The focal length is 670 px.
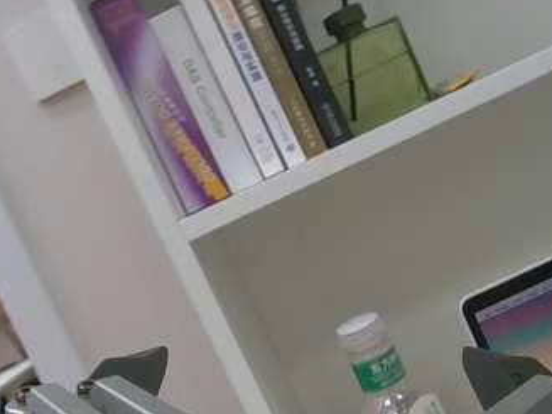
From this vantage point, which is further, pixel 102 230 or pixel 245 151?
pixel 102 230

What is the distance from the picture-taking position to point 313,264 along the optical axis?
2.533 feet

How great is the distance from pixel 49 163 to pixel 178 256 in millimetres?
318

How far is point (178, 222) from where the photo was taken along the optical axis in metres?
0.53

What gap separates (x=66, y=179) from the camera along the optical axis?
77.1 cm

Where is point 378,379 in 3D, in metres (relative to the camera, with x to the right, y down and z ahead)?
(0.086, 0.144, 0.554)

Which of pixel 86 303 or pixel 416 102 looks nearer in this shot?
pixel 416 102

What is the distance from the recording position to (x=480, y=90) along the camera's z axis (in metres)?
0.53

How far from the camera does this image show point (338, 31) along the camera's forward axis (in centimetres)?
64.1

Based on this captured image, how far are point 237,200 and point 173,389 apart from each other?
34.9 cm

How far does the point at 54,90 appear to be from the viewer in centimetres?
76.4

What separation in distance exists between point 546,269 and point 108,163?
0.50 m

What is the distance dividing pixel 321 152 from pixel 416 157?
0.737 ft

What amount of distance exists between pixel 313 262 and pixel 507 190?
241 mm

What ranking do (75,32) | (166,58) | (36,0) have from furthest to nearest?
(36,0)
(166,58)
(75,32)

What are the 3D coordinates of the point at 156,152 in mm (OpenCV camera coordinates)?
(-102, -46, 571)

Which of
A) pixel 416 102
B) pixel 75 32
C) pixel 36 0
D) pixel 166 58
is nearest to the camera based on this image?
pixel 75 32

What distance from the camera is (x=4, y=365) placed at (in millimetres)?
4189

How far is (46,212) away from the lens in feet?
2.54

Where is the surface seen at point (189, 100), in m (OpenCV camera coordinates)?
(-0.075, -0.092, 0.580)

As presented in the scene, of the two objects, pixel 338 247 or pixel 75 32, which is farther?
pixel 338 247

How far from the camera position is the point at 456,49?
0.76m

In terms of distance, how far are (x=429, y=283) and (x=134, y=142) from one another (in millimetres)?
410
